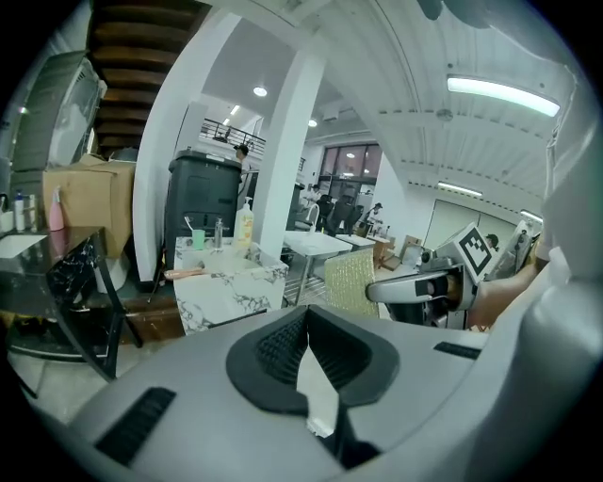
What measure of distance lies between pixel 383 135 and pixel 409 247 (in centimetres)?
406.9

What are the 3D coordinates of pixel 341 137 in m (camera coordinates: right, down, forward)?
(1.725, -4.493, 5.486)

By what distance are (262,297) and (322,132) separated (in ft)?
22.943

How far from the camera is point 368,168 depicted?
5.536 meters

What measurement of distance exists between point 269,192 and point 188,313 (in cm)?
84.3

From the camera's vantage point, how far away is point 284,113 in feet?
2.776

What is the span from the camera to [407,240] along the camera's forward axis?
4.883 metres

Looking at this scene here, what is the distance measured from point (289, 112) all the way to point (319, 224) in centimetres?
247.6

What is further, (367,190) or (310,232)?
(367,190)

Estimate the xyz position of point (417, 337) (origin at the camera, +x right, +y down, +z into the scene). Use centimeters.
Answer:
(5.1, 4.4, 4.6)

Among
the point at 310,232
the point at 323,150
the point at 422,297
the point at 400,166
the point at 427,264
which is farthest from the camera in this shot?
the point at 323,150

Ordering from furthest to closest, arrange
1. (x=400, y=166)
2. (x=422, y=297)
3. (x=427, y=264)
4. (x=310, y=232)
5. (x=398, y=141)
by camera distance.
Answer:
(x=400, y=166), (x=398, y=141), (x=310, y=232), (x=427, y=264), (x=422, y=297)

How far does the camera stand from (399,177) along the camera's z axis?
3.880 metres

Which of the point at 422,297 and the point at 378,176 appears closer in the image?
the point at 422,297

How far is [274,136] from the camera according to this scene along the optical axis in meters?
0.920

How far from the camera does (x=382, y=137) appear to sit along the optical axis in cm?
222.1

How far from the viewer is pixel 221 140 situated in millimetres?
4636

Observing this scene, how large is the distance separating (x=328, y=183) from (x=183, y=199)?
6.714 meters

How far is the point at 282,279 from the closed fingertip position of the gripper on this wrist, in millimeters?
574

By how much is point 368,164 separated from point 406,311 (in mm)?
6899

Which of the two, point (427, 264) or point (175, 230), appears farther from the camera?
point (175, 230)

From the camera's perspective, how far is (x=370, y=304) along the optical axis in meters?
0.170

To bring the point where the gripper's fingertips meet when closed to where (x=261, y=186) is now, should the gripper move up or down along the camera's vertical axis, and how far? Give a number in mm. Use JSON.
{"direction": "up", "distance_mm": 447}

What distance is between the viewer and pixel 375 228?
16.658ft

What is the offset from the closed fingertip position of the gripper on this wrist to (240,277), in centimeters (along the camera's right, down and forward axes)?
(-23.9, 9.2, 38.7)

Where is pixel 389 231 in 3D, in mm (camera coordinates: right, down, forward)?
(3526, -295, 5285)

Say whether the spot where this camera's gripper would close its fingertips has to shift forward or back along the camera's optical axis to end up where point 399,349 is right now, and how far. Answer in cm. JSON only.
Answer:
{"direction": "back", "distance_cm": 6.8}
